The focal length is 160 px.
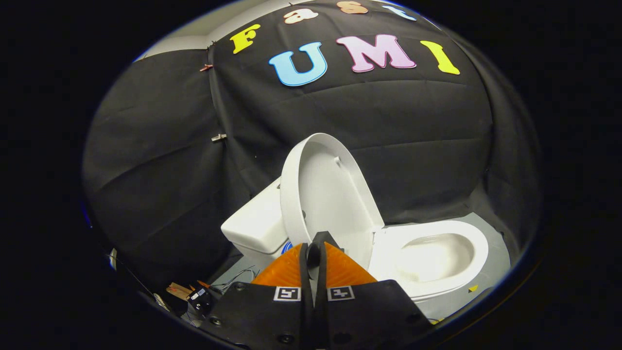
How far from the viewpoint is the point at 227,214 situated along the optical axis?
0.909 m

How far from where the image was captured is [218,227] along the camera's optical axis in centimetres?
87.6

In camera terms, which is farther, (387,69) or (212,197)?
(212,197)

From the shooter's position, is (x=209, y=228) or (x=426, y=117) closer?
(x=426, y=117)

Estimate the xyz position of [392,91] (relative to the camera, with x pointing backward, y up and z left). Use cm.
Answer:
(-58.3, 49.9, -37.1)

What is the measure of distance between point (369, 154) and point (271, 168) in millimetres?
577

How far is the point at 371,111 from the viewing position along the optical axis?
0.658 metres

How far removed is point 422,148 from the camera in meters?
0.671

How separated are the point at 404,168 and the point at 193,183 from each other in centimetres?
118.2

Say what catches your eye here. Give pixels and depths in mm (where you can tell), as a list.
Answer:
- tank (257, 226): 211 mm
- grey floor (495, 253)

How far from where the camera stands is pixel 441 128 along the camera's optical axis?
0.588 meters

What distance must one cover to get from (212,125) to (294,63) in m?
0.662

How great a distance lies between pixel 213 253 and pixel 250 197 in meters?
0.572

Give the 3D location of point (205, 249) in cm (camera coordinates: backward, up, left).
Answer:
(-80.0, -53.3, 74.6)

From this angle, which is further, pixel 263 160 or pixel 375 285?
pixel 263 160

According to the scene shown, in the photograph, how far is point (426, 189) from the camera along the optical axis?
77.3 centimetres

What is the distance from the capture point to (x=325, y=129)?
758 millimetres

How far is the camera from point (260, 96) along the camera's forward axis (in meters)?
0.743
